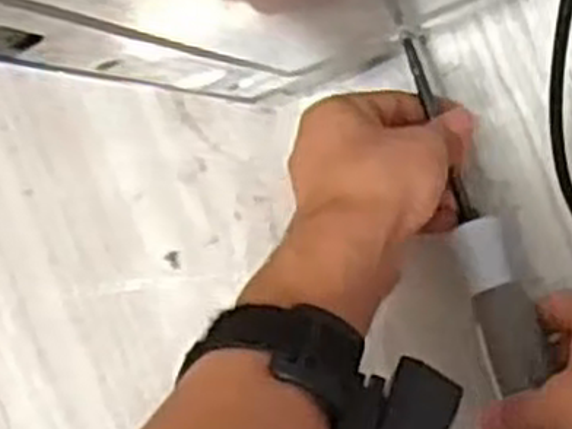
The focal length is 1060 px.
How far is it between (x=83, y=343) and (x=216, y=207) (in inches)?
4.15

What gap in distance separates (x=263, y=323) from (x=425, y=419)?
0.249 feet

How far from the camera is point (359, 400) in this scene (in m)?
0.397

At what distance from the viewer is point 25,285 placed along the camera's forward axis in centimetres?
61.1

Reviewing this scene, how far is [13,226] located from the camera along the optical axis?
24.03 inches

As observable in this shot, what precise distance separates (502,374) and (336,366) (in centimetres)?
11.0

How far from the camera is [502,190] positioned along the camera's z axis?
52.1 centimetres

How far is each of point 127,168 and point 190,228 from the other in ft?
0.154

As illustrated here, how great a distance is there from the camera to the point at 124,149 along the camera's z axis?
58.8cm

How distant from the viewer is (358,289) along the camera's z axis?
41.3 centimetres

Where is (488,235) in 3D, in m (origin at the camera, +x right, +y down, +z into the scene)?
(0.095, 0.010, 0.490)

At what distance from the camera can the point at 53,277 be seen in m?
0.606

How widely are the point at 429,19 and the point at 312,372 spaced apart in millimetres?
221

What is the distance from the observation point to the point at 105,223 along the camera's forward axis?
1.949 ft

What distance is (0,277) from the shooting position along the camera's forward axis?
2.019ft

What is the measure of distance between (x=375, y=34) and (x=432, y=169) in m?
0.105

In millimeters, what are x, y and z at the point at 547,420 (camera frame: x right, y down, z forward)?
(108, 86, 424)

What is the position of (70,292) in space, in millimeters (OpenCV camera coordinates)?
(-114, 43, 603)
